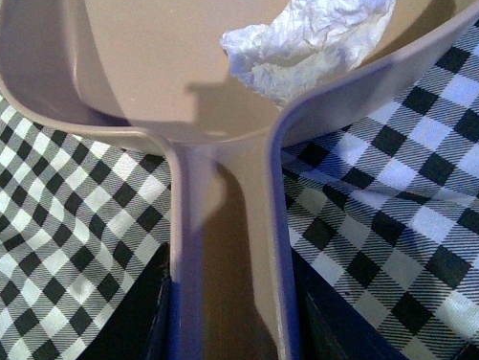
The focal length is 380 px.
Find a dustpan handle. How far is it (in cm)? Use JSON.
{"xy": [233, 306], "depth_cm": 8.7}
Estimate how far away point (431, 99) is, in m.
0.152
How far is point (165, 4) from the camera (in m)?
0.213
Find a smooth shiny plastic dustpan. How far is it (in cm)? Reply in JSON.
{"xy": [114, 26], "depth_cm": 22.2}
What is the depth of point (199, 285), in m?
0.091
